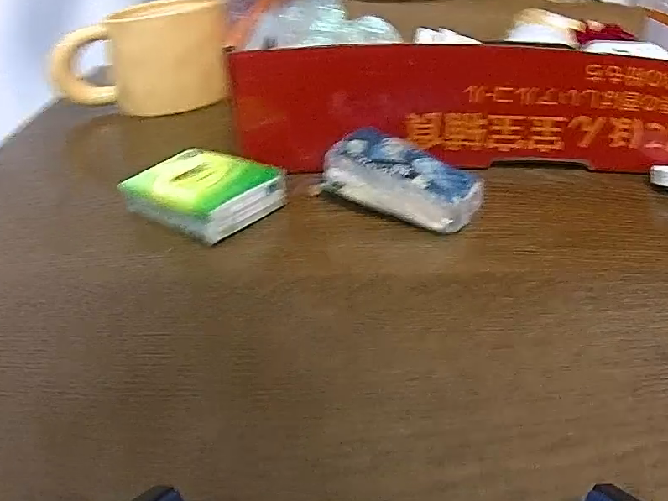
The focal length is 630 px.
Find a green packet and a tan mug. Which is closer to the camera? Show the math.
Green packet: at (204, 191), depth: about 26.1 cm
Tan mug: at (158, 53), depth: about 37.6 cm
Compare the depths: 26.1 < 37.6
Closer to the camera: green packet
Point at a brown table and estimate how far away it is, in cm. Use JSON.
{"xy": [393, 342], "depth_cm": 21.1}
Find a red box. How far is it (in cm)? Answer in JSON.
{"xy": [510, 116], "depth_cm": 30.1}
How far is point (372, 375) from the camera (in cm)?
19.8
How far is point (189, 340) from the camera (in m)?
0.212
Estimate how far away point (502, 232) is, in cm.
26.9
